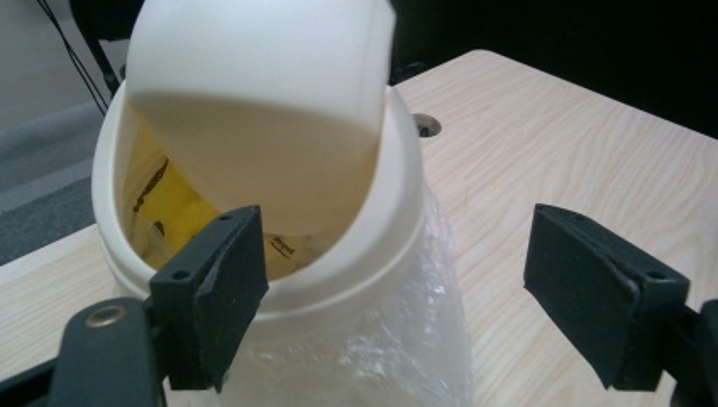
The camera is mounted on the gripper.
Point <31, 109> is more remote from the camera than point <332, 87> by 97 cm.
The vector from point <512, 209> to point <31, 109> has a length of 137 cm.
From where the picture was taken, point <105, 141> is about 13 cm away.
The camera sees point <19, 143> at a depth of 134 cm.
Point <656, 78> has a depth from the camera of 64 cm.
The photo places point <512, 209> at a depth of 34 cm.
